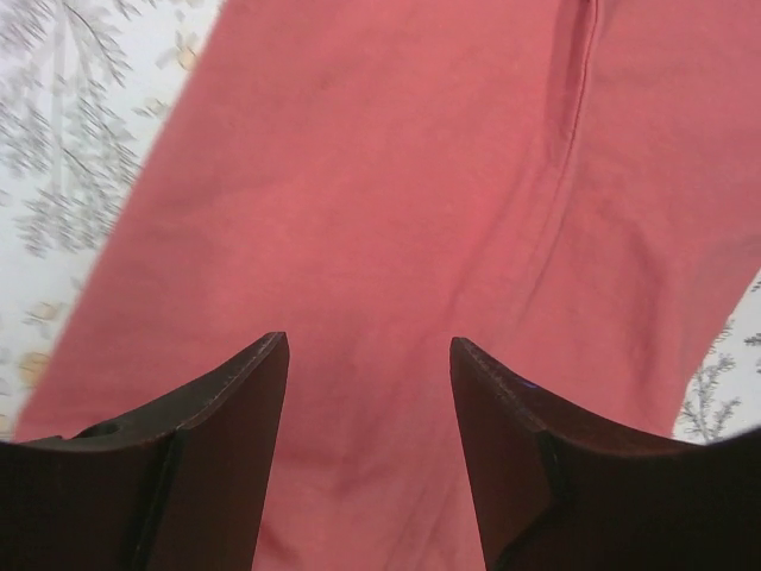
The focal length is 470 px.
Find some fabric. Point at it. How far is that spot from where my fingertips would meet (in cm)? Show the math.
Where the fingertips would meet: at (366, 346), depth ≈ 14.9 cm
Fabric: at (376, 181), depth ≈ 22.6 cm
Ahead = object depth - fingertip depth = 22.6 - 14.9 = 7.7 cm
Right of the fingertips ≈ 0.4 cm
Down from the fingertips ≈ -7.0 cm
Straight-line distance = sqrt(ahead^2 + right^2 + down^2) = sqrt(7.7^2 + 0.4^2 + (-7.0)^2) = 10.4 cm
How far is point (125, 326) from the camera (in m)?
0.22
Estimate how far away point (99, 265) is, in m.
0.22
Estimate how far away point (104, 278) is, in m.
0.22
